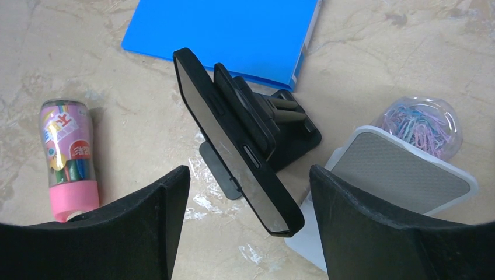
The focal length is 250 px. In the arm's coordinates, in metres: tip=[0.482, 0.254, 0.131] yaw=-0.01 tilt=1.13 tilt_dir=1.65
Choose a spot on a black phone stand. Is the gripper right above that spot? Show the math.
Black phone stand: pixel (297, 138)
Spot straight below the gripper: (250, 170)
Error right in the picture ≈ 0.028 m
Error up in the picture ≈ 0.043 m
Picture right, in the arm's axes = (cos(yaw), sin(yaw)) = (cos(-0.01), sin(-0.01)) = (1.000, -0.010)
Picture up, in the arm's axes = (-sin(yaw), cos(yaw)) = (0.010, 1.000)
Move = error right × picture right + error up × picture up = 0.028 × (1.000, -0.010) + 0.043 × (0.010, 1.000) = (0.028, 0.043) m
Goal = tip + move = (0.482, 0.254) + (0.028, 0.043) = (0.510, 0.297) m
Distance to move = √(0.028² + 0.043²) = 0.051 m
Lined up (within 0.02 m)? 0.051 ≥ 0.02, so no
